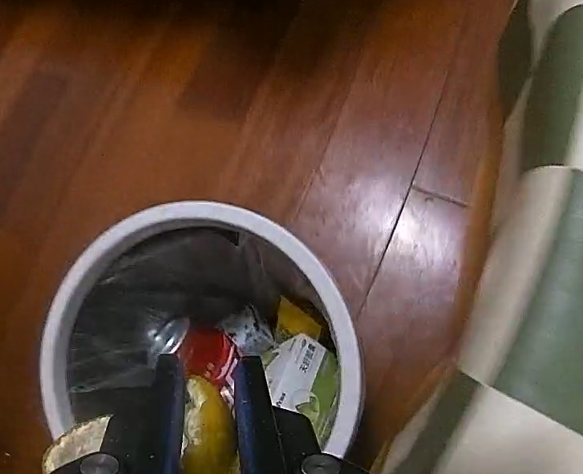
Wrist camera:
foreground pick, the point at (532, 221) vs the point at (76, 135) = the point at (532, 221)
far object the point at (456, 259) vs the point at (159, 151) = the point at (159, 151)
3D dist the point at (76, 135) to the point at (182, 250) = 48.4 cm
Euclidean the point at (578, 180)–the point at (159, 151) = 64.1 cm
